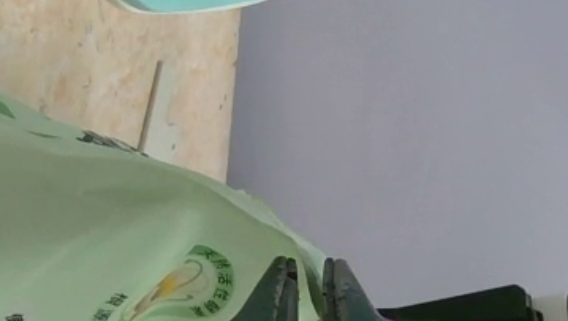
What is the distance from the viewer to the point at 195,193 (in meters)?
0.162

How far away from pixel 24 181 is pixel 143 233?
0.031m

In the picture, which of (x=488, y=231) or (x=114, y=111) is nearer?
(x=114, y=111)

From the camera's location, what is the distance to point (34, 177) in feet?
0.541

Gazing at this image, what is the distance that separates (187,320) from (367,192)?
2.667 feet

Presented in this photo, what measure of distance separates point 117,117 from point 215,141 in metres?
0.288

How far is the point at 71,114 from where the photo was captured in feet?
1.729

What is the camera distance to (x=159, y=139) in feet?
2.250

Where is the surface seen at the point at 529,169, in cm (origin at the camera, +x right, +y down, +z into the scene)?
(33.3, 1.3, 91.4)

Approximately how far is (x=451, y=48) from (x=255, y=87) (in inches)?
10.91

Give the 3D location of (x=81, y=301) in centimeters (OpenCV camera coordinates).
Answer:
(-4.9, 3.4, 16.6)

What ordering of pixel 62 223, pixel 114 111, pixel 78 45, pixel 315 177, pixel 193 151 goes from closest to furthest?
1. pixel 62 223
2. pixel 78 45
3. pixel 114 111
4. pixel 193 151
5. pixel 315 177

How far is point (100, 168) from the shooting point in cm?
16.7

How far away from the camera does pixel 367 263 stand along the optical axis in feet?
3.308

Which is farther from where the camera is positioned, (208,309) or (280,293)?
(208,309)

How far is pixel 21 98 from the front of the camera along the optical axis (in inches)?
18.09

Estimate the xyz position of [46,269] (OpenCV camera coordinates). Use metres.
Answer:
(-0.054, 0.025, 0.157)

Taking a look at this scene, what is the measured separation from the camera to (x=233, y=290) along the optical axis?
0.172m

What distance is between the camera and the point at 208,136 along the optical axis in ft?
2.787

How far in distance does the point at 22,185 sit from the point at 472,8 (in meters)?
0.809

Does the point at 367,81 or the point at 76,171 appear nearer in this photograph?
the point at 76,171

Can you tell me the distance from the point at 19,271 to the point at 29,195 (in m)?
0.018

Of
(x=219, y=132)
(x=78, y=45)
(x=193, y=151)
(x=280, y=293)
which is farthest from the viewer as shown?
(x=219, y=132)
